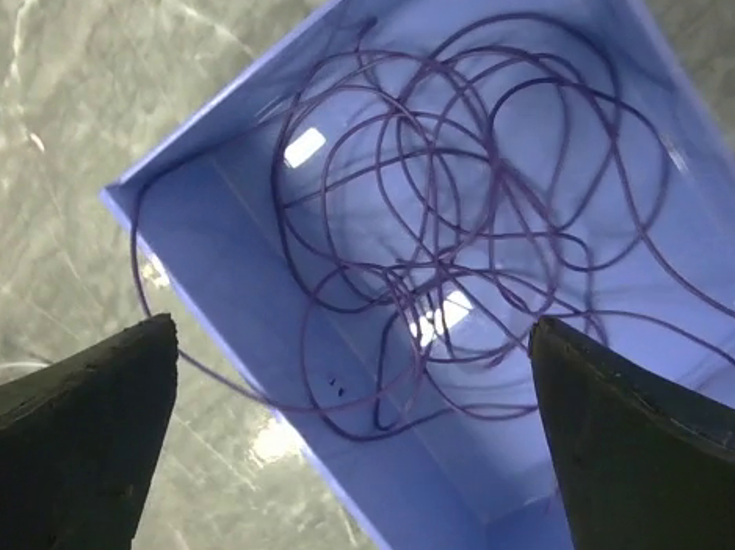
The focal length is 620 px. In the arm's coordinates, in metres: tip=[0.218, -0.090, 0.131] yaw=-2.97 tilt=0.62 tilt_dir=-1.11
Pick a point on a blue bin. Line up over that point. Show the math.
Blue bin: pixel (452, 494)
Spot straight below the gripper: (420, 222)
Gap right in the image ≈ 0.018 m
Gap up in the image ≈ -0.130 m
Image right, in the arm's axes = (cos(yaw), sin(yaw)) = (cos(-2.97), sin(-2.97)) = (-0.985, -0.171)
Image up, in the arm's axes = (-sin(yaw), cos(yaw)) = (0.171, -0.985)
Move = gap right × image right + gap up × image up = 0.018 × (-0.985, -0.171) + (-0.130) × (0.171, -0.985) = (-0.040, 0.125) m
Target = tip + move = (0.218, -0.090) + (-0.040, 0.125) = (0.178, 0.035) m
Distance to move = √((-0.040)² + 0.125²) = 0.131 m
Lined up to begin with (within 0.02 m)? 0.131 ≥ 0.02, so no
